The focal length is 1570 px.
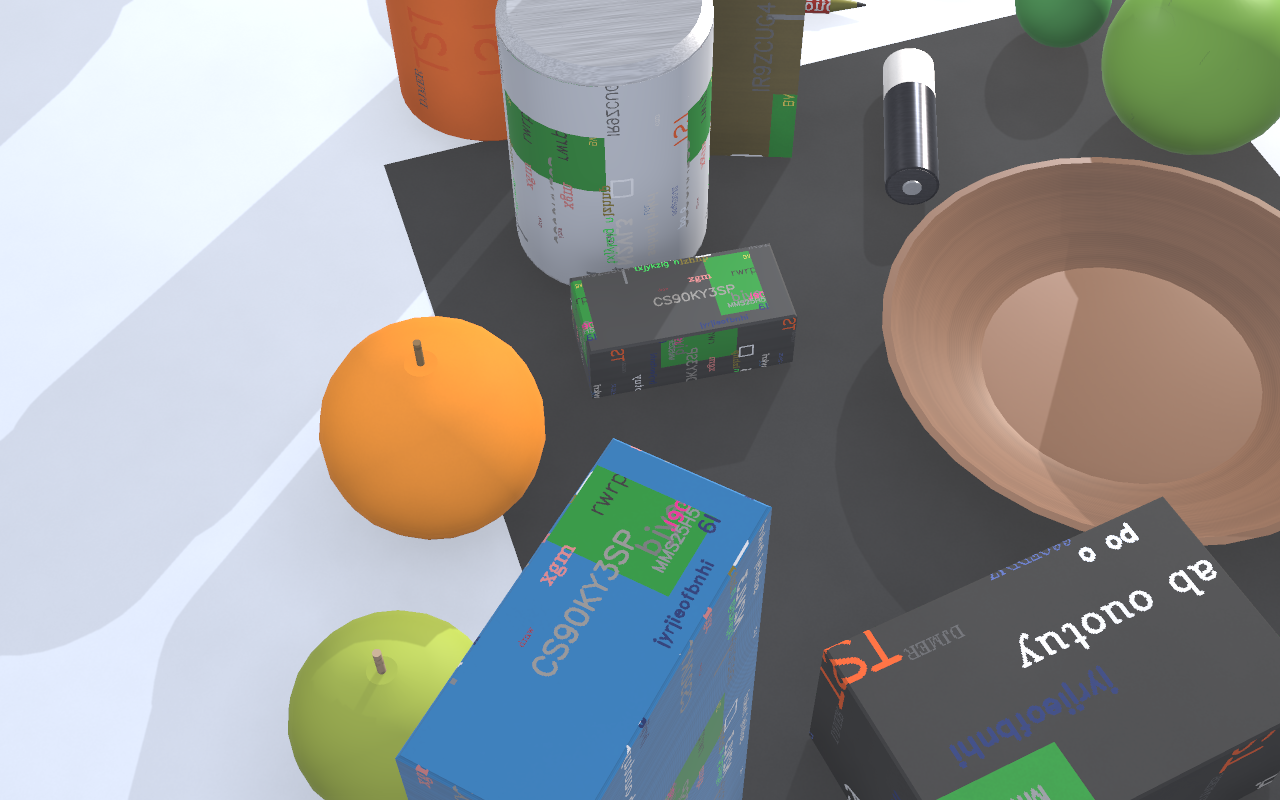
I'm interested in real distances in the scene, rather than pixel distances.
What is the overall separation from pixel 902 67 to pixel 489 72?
0.17m

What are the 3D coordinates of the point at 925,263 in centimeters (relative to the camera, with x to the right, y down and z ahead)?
(10.5, -5.0, 57.4)

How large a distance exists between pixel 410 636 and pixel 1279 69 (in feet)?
1.27

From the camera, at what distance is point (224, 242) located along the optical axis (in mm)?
613

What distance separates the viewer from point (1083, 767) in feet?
1.37

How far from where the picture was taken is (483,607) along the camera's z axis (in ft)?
1.68

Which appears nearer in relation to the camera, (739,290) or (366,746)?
(366,746)

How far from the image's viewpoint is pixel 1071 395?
0.56 meters

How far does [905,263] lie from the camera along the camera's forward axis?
56.9cm

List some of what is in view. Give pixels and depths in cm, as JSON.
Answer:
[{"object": "box", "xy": [682, 320], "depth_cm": 55.1}, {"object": "can", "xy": [607, 129], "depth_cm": 52.4}]

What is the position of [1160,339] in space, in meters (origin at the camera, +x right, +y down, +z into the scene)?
(0.190, -0.022, 0.572)

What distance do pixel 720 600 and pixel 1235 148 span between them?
0.39 meters

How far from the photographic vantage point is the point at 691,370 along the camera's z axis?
22.15 inches

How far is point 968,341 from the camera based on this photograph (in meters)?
0.57

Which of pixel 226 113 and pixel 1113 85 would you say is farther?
pixel 226 113

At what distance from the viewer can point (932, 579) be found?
517mm

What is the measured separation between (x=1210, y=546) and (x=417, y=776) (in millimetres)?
322
